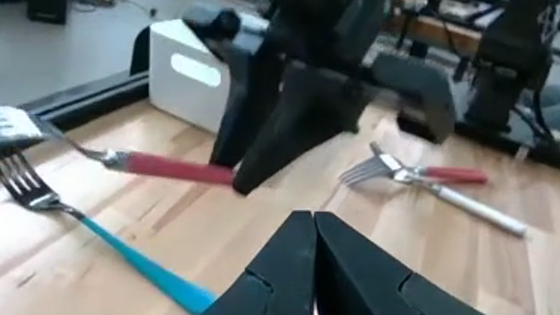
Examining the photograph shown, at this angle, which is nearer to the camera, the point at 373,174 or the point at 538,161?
the point at 373,174

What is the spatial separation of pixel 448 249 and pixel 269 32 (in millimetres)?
245

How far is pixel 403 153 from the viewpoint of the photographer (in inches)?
22.40

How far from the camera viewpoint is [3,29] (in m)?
2.948

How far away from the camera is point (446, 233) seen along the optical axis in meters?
0.436

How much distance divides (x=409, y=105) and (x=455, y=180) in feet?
1.083

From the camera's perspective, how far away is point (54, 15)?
3.304m

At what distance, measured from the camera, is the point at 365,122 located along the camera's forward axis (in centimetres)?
62.7

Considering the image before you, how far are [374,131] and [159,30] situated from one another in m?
0.285

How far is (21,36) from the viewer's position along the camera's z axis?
2.926m

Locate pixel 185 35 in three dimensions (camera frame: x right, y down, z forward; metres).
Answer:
(-0.097, -0.126, 0.496)

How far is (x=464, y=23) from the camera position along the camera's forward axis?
165.2 cm

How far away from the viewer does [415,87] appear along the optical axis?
226 mm

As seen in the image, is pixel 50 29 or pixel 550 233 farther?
pixel 50 29

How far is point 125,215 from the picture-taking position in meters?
0.350

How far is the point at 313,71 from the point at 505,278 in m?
0.255

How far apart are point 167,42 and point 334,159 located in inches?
8.14

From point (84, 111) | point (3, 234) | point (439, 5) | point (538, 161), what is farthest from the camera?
point (439, 5)

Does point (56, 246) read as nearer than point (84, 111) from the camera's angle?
Yes

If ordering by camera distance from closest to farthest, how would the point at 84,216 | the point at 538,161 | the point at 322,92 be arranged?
the point at 322,92, the point at 84,216, the point at 538,161

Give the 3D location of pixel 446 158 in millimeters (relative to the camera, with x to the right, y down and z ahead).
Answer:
(201, 1, 592)

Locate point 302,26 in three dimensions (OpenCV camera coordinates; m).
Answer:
(0.012, -0.073, 0.271)

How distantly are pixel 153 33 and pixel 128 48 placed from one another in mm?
2887
